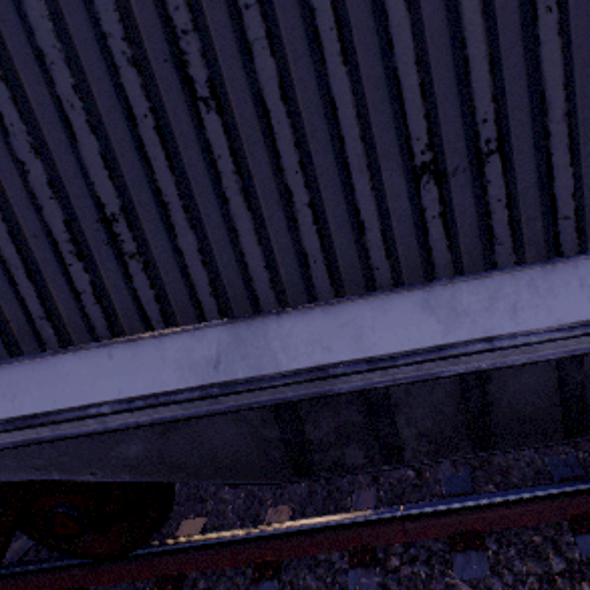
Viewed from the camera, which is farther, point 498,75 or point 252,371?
point 252,371

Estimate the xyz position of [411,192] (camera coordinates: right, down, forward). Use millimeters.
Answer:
(523, -450, 2782)

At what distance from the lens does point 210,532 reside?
4.38 meters

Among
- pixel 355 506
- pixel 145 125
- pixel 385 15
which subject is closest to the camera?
pixel 385 15

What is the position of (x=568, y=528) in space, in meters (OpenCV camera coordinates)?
(1.57, 1.33, 3.53)

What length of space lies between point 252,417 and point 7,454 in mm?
1356

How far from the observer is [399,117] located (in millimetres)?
2651

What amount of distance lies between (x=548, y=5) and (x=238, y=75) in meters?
1.26

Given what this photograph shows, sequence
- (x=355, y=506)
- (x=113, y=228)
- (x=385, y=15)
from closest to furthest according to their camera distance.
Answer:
(x=385, y=15), (x=113, y=228), (x=355, y=506)

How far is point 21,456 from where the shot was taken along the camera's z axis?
357 cm

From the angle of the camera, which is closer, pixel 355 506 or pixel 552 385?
pixel 552 385

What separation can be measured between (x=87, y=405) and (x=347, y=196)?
1616 mm

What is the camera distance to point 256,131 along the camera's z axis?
9.13 ft

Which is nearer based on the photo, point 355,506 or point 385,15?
point 385,15

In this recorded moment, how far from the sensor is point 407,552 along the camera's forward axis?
3716mm

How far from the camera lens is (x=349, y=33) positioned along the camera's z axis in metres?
2.56

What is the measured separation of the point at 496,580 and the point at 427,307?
1625mm

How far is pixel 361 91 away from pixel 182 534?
3.17 m

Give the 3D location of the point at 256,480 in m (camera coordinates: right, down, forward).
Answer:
(-0.18, 0.98, 3.45)

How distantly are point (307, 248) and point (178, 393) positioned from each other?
36.6 inches

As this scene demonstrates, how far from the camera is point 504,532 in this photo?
12.0 feet

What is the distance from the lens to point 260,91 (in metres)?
2.68

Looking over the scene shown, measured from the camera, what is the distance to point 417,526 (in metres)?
3.75
